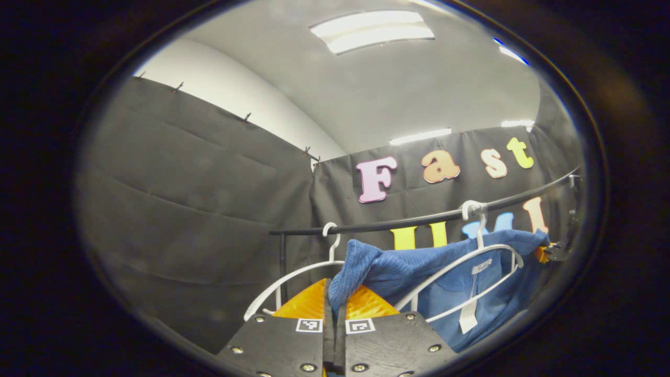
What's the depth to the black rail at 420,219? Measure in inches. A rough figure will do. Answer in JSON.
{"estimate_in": 10}

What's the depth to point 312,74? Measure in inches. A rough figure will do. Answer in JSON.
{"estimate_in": 59}

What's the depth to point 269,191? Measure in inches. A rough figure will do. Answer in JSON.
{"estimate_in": 38}

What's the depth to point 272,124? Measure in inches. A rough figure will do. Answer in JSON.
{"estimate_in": 60}

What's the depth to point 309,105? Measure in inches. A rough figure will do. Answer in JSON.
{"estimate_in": 81}

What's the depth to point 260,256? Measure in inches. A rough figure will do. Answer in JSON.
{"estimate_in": 29}

